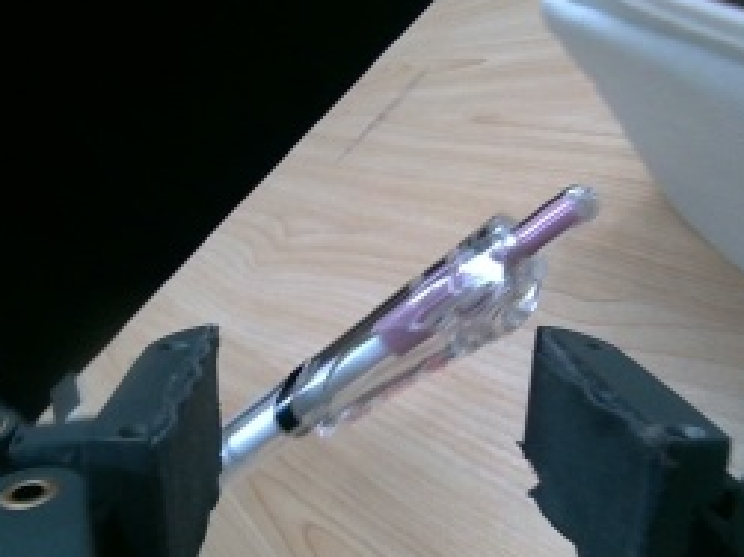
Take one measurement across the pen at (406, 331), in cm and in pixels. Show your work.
True size ≈ 1.4 cm
Endpoints: (385, 304), (435, 369)
Size in the image = sqrt((435 - 385)^2 + (369 - 304)^2) = 82 px
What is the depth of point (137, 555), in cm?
6.6
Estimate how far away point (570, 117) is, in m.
0.308
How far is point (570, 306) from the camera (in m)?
0.234
